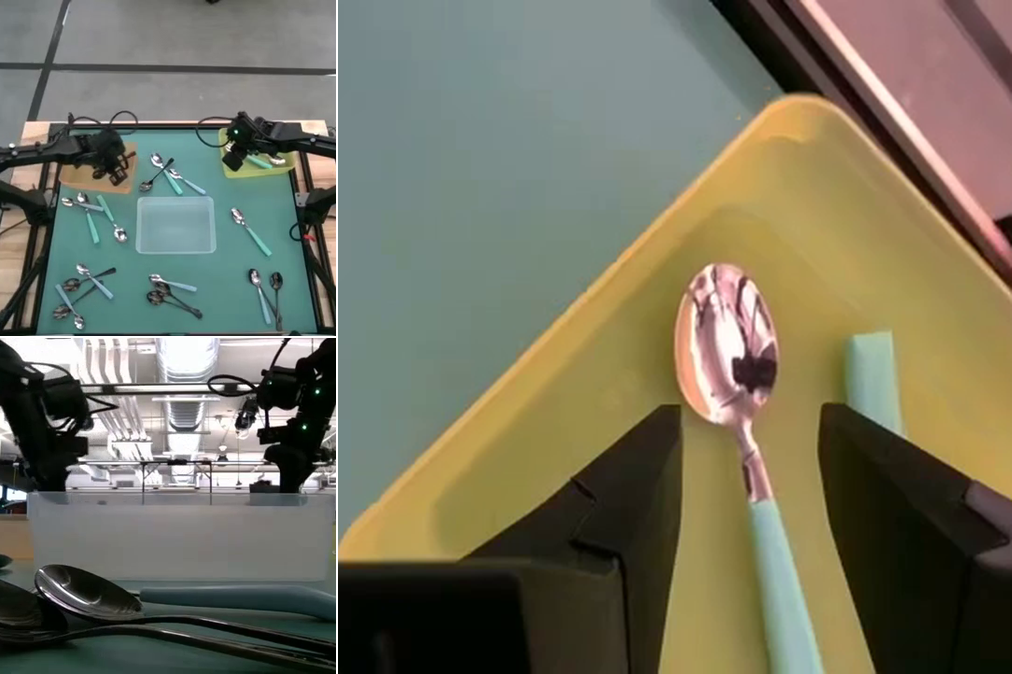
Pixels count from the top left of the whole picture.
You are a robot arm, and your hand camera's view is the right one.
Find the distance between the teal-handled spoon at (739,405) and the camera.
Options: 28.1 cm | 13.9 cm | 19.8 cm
19.8 cm
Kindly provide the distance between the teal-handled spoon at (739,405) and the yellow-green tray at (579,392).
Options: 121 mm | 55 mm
55 mm
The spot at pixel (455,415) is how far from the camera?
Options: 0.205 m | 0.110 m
0.205 m
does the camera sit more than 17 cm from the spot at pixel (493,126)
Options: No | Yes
Yes
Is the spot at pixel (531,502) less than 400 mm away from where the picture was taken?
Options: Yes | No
Yes
